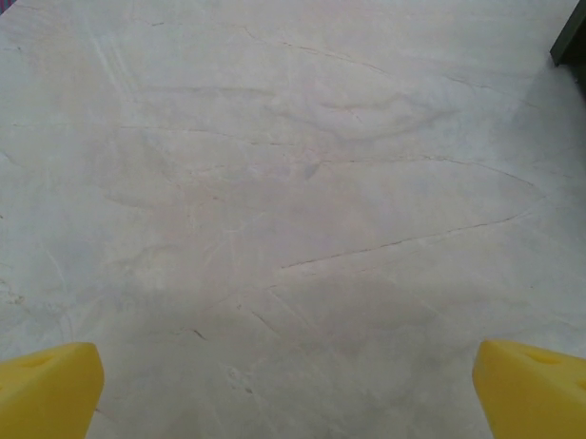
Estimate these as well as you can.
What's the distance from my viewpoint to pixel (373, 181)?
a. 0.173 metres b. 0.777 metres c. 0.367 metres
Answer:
a.
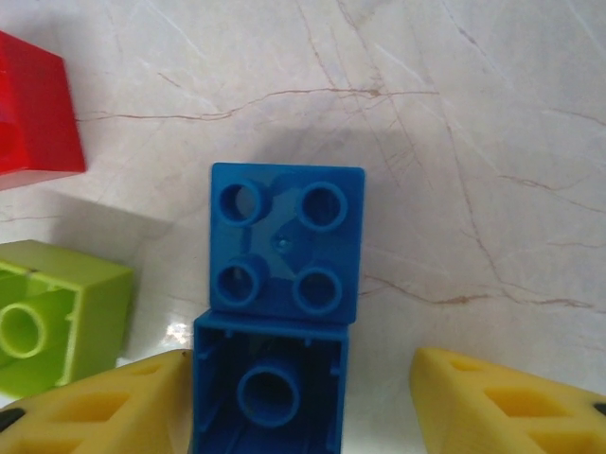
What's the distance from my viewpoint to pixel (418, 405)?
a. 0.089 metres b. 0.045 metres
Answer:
a.
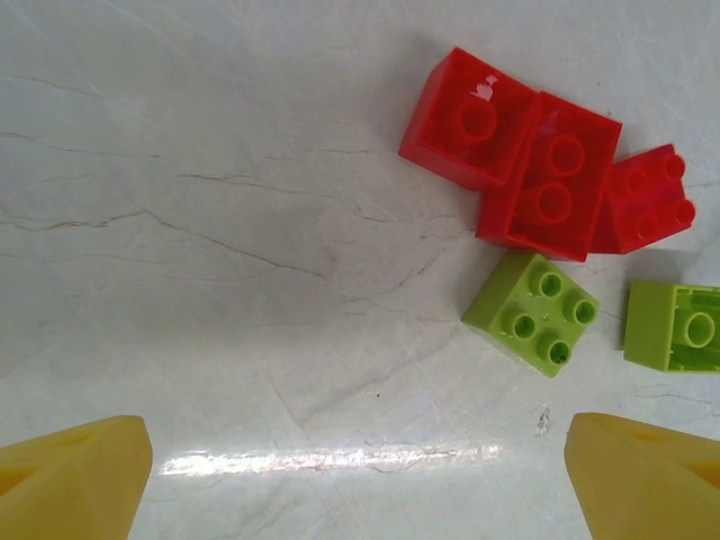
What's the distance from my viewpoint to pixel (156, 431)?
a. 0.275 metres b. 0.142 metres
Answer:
b.
